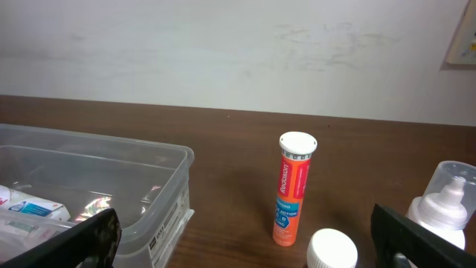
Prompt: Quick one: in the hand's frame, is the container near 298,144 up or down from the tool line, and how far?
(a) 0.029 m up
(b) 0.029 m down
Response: (b) 0.029 m down

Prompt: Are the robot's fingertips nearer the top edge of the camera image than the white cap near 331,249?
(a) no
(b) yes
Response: (b) yes

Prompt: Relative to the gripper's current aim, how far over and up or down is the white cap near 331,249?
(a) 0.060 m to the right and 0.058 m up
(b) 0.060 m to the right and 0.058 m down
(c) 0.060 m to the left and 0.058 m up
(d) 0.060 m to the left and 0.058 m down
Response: (b) 0.060 m to the right and 0.058 m down

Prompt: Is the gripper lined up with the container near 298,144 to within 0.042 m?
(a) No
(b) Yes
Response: (a) No

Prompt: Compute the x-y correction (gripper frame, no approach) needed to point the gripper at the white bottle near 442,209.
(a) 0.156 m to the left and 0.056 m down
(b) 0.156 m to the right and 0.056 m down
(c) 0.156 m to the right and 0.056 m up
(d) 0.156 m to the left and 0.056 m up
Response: (b) 0.156 m to the right and 0.056 m down

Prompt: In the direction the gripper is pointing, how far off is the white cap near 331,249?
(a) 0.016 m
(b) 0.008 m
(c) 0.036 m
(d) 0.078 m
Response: (c) 0.036 m

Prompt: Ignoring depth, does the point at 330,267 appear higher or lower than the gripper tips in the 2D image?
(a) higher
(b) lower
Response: (b) lower

